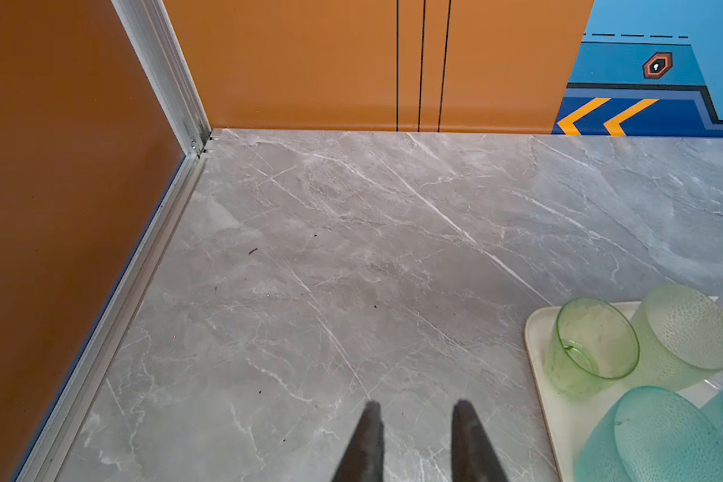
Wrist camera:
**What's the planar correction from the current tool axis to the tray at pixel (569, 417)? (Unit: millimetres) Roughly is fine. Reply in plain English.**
It's 150 millimetres right and 266 millimetres down.

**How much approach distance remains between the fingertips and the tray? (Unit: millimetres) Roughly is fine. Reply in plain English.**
194 millimetres ahead.

